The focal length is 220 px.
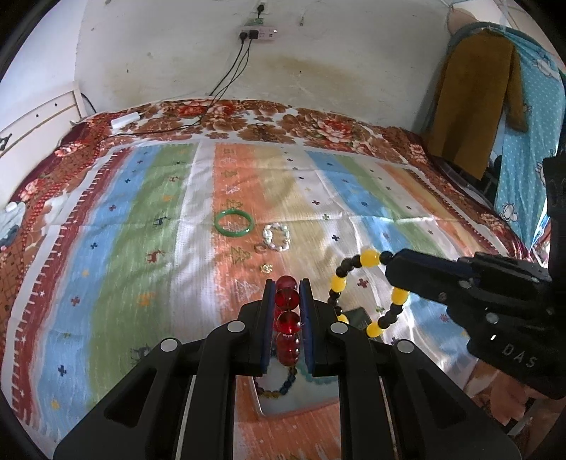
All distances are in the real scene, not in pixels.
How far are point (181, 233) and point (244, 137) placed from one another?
54.5cm

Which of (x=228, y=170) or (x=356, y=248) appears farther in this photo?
(x=228, y=170)

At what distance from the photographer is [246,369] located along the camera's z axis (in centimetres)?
6.5

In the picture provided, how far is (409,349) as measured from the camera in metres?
0.061

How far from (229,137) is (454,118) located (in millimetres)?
1233

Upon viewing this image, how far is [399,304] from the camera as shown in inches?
4.74

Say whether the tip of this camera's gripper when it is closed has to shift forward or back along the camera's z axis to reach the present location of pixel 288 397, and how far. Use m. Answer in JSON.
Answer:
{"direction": "forward", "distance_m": 0.066}

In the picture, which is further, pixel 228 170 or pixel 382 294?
pixel 228 170

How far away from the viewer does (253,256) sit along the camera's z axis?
13.96 inches

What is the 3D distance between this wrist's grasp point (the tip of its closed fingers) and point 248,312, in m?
0.042

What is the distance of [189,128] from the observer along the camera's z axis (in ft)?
2.380

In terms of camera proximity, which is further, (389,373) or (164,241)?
(164,241)

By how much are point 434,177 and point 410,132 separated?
36.3cm

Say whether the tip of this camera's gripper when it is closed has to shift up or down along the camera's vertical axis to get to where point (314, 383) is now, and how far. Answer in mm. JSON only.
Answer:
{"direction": "down", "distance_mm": 144}

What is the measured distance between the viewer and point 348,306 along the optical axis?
30.8 cm

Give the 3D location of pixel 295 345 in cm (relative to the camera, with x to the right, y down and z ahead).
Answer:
(0.5, 6.4, 11.4)

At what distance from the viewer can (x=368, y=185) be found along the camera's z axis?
65.2 cm

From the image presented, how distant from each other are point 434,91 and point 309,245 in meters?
1.521

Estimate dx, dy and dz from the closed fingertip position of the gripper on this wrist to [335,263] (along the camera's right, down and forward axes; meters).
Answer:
(0.086, 0.018, 0.246)

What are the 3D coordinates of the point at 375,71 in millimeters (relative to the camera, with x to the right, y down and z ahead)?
(499, -915, 901)

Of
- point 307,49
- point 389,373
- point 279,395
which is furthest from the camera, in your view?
point 307,49

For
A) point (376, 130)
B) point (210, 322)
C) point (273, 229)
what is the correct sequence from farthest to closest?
point (376, 130) → point (273, 229) → point (210, 322)

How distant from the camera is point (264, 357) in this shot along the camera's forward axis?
0.228 ft

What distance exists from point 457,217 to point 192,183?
0.928 m

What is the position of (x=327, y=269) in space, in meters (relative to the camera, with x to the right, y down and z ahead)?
(0.069, 0.060, 0.364)

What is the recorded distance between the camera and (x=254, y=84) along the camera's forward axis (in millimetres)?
871

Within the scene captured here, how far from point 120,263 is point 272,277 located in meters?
0.253
